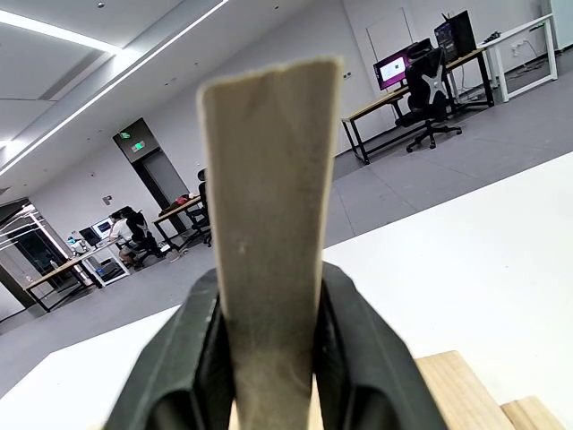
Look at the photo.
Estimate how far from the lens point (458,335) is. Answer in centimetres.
23.7 cm
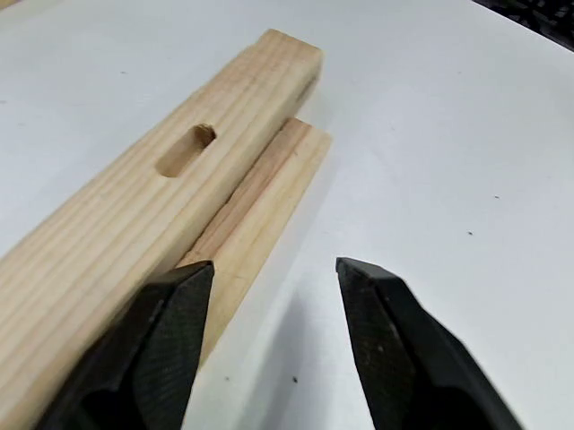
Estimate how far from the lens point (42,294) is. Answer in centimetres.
8.3 cm
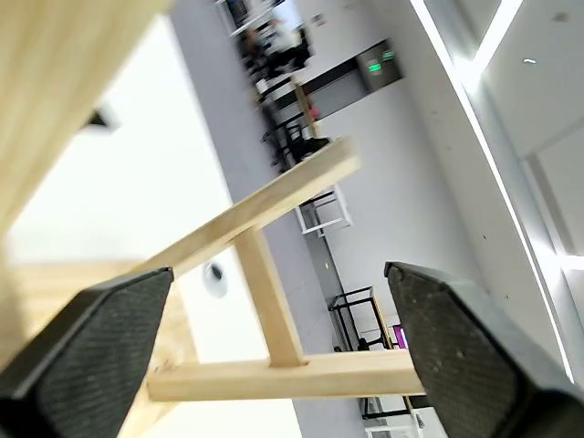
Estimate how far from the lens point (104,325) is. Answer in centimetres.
6.4 cm
